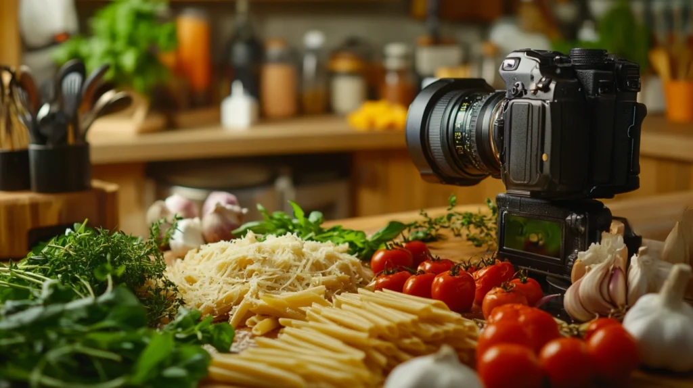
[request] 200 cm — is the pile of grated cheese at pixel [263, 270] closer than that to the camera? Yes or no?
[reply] yes
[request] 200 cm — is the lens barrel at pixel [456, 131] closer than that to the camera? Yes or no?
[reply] yes
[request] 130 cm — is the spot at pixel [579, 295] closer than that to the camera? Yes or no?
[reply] yes
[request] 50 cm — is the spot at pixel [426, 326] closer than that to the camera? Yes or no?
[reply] no
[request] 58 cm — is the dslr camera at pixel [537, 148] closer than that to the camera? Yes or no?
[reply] no
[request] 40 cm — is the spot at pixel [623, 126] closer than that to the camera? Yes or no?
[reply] no
